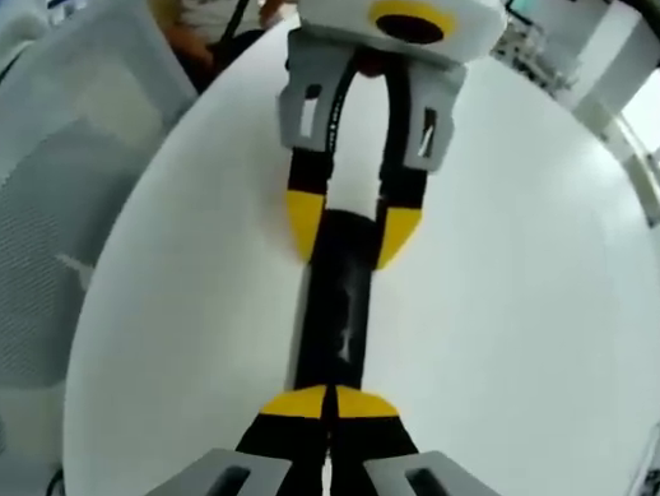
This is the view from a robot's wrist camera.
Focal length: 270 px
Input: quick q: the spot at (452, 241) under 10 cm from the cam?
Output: no
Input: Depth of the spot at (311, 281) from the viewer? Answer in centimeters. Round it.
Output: 16 cm
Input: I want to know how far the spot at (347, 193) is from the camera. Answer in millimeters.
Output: 202 mm
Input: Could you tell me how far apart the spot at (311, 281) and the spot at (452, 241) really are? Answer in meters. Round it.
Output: 0.12 m
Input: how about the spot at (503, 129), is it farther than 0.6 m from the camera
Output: no
